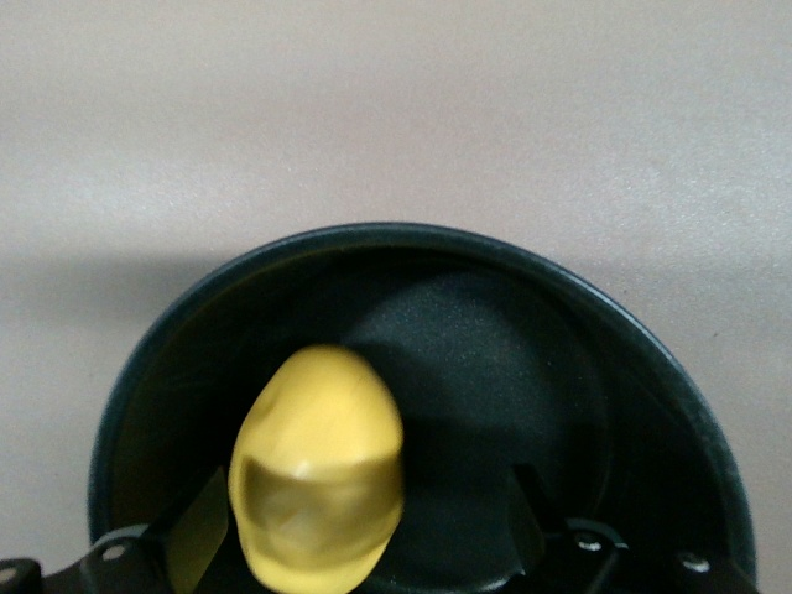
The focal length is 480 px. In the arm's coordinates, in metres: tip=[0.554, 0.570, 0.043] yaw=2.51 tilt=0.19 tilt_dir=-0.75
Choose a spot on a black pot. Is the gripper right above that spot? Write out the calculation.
Black pot: at (510, 364)
Going straight down, the gripper lands at: (367, 473)
Error right in the image ≈ 0.048 m
Error up in the image ≈ 0.030 m
Image right, in the arm's axes = (cos(yaw), sin(yaw)) = (cos(2.51), sin(2.51)) = (-0.807, 0.590)
Image up, in the arm's axes = (-sin(yaw), cos(yaw)) = (-0.590, -0.807)
Move = error right × image right + error up × image up = 0.048 × (-0.807, 0.590) + 0.030 × (-0.590, -0.807) = (-0.056, 0.004) m
Target = tip + move = (0.554, 0.570) + (-0.056, 0.004) = (0.498, 0.574) m
Distance to move = √((-0.056)² + 0.004²) = 0.056 m
Lined up (within 0.02 m)? 0.056 ≥ 0.02, so no
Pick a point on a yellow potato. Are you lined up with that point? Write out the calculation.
Yellow potato: at (314, 475)
Going straight down, the gripper lands at: (367, 473)
Error right in the image ≈ -0.012 m
Error up in the image ≈ 0.008 m
Image right, in the arm's axes = (cos(yaw), sin(yaw)) = (cos(2.51), sin(2.51)) = (-0.807, 0.590)
Image up, in the arm's axes = (-sin(yaw), cos(yaw)) = (-0.590, -0.807)
Move = error right × image right + error up × image up = -0.012 × (-0.807, 0.590) + 0.008 × (-0.590, -0.807) = (0.005, -0.014) m
Target = tip + move = (0.554, 0.570) + (0.005, -0.014) = (0.559, 0.556) m
Distance to move = √(0.005² + (-0.014)²) = 0.015 m
Lined up (within 0.02 m)? 0.015 < 0.02, so yes
